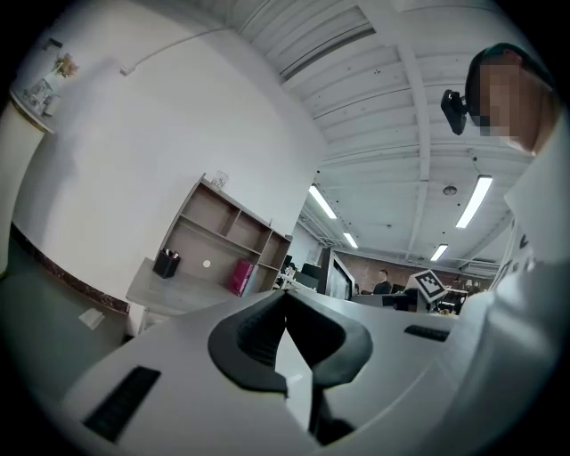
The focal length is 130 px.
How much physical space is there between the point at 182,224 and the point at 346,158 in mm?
2421

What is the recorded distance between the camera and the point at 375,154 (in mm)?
1704

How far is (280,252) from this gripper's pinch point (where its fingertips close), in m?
1.12

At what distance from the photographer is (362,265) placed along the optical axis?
493.3cm

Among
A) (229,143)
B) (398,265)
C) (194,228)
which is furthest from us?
(398,265)

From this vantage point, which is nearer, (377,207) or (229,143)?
(229,143)

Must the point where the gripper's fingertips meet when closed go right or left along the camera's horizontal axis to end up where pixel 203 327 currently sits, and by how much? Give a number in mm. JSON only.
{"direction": "left", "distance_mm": 49}

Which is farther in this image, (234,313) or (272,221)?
(272,221)

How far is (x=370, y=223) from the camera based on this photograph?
11.108 ft

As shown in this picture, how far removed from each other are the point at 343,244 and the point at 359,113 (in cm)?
464.5

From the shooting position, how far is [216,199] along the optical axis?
859 millimetres

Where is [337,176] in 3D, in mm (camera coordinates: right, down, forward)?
(1054, -988, 2483)

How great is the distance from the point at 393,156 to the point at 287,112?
165.3 cm

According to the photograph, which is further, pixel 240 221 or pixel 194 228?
pixel 240 221

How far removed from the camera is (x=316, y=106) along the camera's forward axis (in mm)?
1404

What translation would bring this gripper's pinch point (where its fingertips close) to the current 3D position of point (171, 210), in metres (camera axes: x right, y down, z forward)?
(-0.688, -0.148, 0.556)

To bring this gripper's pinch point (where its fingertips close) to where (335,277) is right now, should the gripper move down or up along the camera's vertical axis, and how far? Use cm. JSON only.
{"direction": "down", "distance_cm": 3.0}

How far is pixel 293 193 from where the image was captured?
137.9 centimetres

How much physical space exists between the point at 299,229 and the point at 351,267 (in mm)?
2791

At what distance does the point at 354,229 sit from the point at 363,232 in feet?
1.07

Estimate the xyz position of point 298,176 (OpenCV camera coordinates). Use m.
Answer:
(0.153, -0.545, 1.420)

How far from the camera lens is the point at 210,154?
31.11 inches

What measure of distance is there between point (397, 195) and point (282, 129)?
2440 millimetres

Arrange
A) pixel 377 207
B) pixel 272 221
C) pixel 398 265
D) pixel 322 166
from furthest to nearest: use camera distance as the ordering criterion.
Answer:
1. pixel 398 265
2. pixel 377 207
3. pixel 322 166
4. pixel 272 221

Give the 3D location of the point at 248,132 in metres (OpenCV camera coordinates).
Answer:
(-0.298, -0.783, 0.964)

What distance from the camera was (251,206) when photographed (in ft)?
3.45

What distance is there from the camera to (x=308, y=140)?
1507 mm
